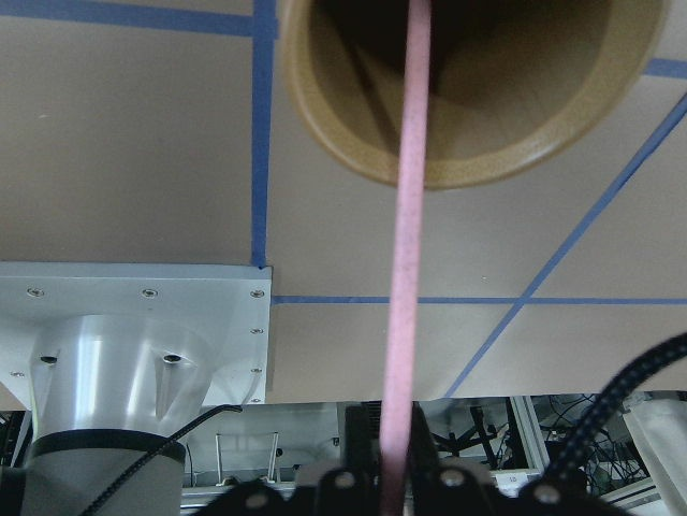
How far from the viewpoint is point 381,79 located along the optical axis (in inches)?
7.46

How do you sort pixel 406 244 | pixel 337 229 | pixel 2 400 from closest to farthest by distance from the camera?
pixel 406 244 < pixel 337 229 < pixel 2 400

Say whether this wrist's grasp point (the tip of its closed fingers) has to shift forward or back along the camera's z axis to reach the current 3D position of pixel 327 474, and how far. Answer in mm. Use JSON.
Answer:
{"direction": "back", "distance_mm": 44}

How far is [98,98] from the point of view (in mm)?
251

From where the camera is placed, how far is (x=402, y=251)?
15.0cm

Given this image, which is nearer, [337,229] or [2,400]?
[337,229]

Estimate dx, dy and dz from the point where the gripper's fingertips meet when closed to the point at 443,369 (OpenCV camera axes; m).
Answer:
(0.100, 0.069, 0.409)

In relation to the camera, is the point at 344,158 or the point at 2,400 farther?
the point at 2,400

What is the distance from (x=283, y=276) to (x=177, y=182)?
0.12m

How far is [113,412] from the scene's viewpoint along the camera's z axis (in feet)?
1.22

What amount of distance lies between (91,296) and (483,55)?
319mm

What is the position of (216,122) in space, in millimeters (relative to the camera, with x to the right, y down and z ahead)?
(-70, -73, 269)

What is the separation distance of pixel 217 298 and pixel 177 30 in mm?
214

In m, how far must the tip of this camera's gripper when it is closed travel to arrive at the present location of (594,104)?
0.13

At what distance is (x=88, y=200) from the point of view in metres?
0.31

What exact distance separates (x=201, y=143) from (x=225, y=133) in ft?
0.05

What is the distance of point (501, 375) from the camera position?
600 mm

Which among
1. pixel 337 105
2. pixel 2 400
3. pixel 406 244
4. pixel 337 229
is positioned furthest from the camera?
pixel 2 400

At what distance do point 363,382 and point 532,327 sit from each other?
7.85 inches

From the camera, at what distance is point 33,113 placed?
0.26 metres

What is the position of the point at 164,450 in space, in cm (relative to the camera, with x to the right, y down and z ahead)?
(-13.9, 14.8, 38.2)

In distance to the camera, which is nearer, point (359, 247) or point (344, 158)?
point (344, 158)

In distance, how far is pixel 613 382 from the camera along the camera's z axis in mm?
140

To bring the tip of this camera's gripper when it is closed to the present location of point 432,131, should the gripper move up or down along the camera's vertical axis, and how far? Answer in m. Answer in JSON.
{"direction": "up", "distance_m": 0.105}

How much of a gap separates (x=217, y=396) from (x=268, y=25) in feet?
1.37

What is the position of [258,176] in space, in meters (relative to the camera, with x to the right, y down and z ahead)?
(-0.053, -0.049, 0.305)

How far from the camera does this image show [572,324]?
505 mm
